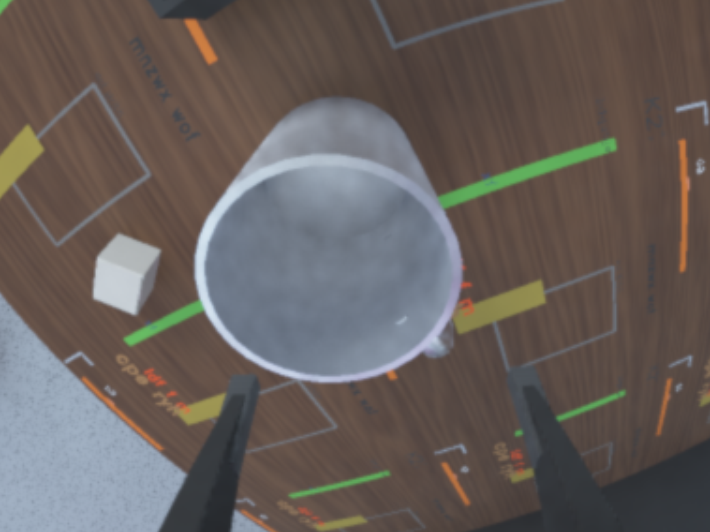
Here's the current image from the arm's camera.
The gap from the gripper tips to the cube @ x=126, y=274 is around 6.8 inches.
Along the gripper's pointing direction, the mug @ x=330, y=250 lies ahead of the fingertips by 4.4 inches.
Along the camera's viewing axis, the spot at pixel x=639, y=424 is 15.5 inches out.
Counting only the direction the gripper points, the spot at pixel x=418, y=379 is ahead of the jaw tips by 5.3 inches.
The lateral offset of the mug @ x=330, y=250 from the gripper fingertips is 1.0 inches left.
